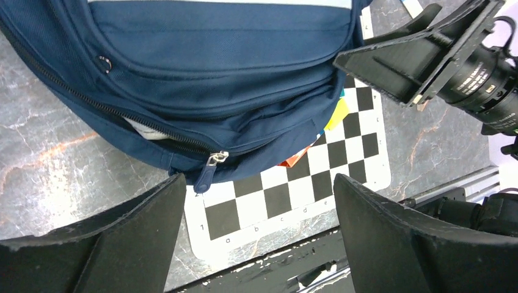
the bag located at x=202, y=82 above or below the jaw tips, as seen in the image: Above.
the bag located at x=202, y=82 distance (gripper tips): 4 in.
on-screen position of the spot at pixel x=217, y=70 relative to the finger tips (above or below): Above.
